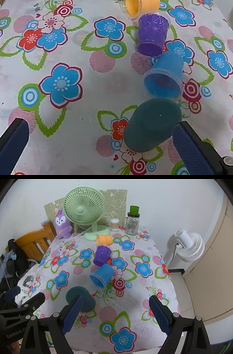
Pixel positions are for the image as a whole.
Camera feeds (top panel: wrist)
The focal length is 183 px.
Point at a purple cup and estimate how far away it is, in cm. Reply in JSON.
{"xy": [153, 33], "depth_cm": 35.3}
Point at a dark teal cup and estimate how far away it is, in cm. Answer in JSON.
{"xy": [153, 124], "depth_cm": 19.9}
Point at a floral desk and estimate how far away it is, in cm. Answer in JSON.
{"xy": [68, 45], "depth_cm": 40.4}
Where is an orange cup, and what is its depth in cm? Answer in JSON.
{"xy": [142, 2], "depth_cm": 40.4}
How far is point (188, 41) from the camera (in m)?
0.421
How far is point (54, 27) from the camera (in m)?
0.435
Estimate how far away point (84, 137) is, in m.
0.294
